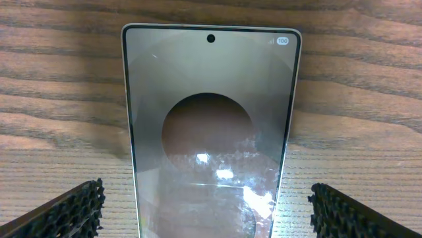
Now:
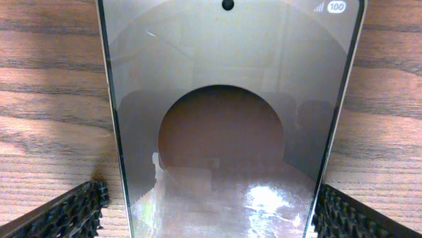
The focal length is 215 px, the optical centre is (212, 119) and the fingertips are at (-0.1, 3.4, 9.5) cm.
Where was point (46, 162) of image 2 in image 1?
[71, 155]
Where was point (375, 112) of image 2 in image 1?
[322, 112]
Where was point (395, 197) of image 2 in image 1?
[343, 179]
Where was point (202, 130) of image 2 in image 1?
[193, 127]
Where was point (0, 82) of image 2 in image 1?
[42, 92]
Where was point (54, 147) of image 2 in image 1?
[78, 142]
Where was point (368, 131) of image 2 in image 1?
[318, 127]
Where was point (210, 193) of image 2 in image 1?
[200, 175]
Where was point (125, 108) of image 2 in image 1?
[138, 110]
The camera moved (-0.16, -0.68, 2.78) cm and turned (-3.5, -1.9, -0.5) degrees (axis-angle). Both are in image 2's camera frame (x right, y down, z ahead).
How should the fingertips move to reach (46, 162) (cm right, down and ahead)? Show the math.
Same point in image 1: (71, 155)
Lens distortion: small
With the camera's turn undone = (71, 155) rotated by (3.5, 1.9, 0.5) degrees = (82, 140)
Parallax in x = 82 − 46 = 36 px
Pixels from centre = 82 − 212 = -130 px
Depth = (focal length × move right − pixels from centre × move ahead) ÷ parallax = (215 × (-0.16) − (-130) × 2.78) ÷ 36 = (-34.4 − (-361.4)) ÷ 36 = 327 ÷ 36 = 9.1 cm
Right of the camera = (x − centre x) × depth ÷ focal length = (46 − 212) × 9.1 ÷ 215 = -7.0 cm
Down from the camera = (y − centre y) × depth ÷ focal length = (162 − 119) × 9.1 ÷ 215 = 1.8 cm
From the fingertips = (right, down, depth) − fingertips = (-7.0, 1.8, 9.1) − (-0.1, 3.4, 9.5) = (-6.9, -1.6, -0.4) cm
Between the fingers? no
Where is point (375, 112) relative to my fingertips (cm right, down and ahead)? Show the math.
Same point in image 1: (322, 112)
Lens distortion: small
With the camera's turn undone = (322, 112) rotated by (3.5, 1.9, 0.5) degrees = (332, 100)
Parallax in x = 332 − 375 = -43 px
Pixels from centre = 332 − 212 = 120 px
Depth = (focal length × move right − pixels from centre × move ahead) ÷ parallax = (215 × (-0.16) − 120 × 2.78) ÷ (-43) = (-34.4 − 333.6) ÷ (-43) = -368 ÷ (-43) = 8.6 cm
Right of the camera = (x − centre x) × depth ÷ focal length = (375 − 212) × 8.6 ÷ 215 = 6.5 cm
Down from the camera = (y − centre y) × depth ÷ focal length = (112 − 119) × 8.6 ÷ 215 = -0.3 cm
From the fingertips = (right, down, depth) − fingertips = (6.5, -0.3, 8.6) − (-0.1, 3.4, 9.5) = (6.6, -3.7, -0.9) cm
Between the fingers? no
